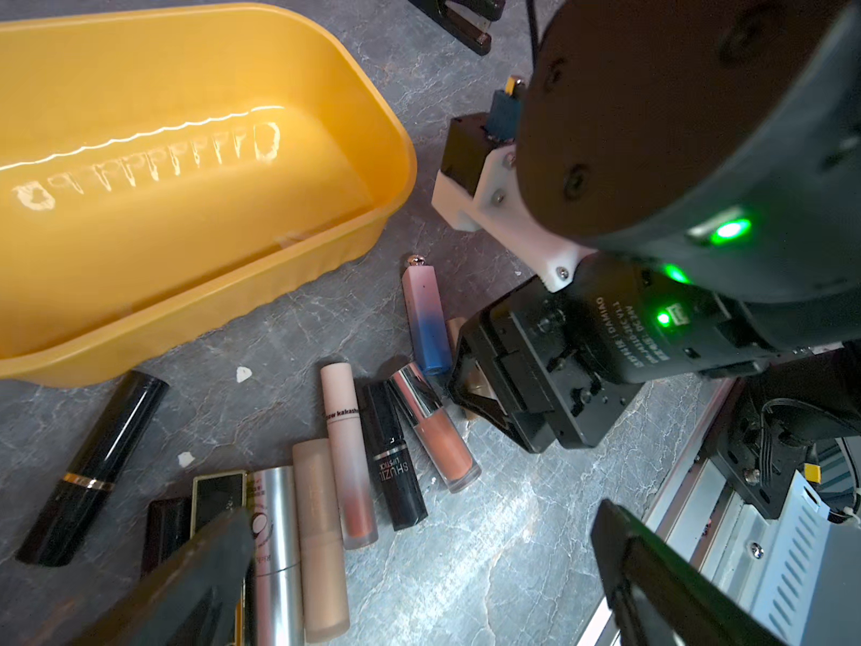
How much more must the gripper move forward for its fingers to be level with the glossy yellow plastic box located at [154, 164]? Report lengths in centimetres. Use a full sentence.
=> To be level with the glossy yellow plastic box located at [154, 164], the gripper must still advance 19.3 cm.
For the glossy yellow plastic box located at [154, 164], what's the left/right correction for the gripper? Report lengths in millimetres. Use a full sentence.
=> Measured left/right from the fingertips, the glossy yellow plastic box located at [154, 164] sits 175 mm left.
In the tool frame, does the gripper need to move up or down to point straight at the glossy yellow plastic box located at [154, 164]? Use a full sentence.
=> In the gripper's own frame, pointing straight at the glossy yellow plastic box located at [154, 164] requires the gripper to move up.
